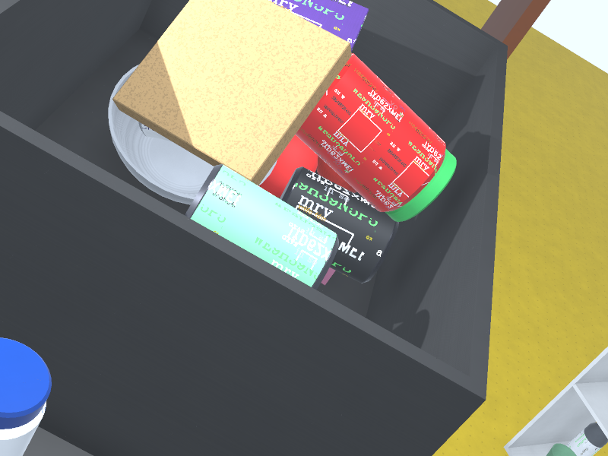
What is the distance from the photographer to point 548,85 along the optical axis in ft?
15.126

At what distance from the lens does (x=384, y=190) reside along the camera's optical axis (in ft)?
2.662

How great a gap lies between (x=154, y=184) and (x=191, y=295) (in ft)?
1.016

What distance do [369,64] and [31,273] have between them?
60.8 cm

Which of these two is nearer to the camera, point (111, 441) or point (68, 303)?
point (68, 303)

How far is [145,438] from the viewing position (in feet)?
2.108

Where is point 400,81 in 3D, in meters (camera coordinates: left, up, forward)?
(-0.115, 0.174, 1.094)

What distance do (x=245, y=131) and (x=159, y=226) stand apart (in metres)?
0.185

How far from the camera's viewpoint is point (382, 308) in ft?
2.898

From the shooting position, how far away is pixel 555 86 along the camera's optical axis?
4.657 meters

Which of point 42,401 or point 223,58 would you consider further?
point 223,58

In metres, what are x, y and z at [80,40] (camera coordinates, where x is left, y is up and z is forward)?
(0.211, 0.177, 0.867)

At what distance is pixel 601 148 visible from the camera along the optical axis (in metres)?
4.331

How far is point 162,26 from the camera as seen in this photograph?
3.673 feet

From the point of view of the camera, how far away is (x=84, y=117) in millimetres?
946

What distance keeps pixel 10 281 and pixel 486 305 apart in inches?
12.60

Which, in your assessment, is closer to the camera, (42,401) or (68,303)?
(42,401)
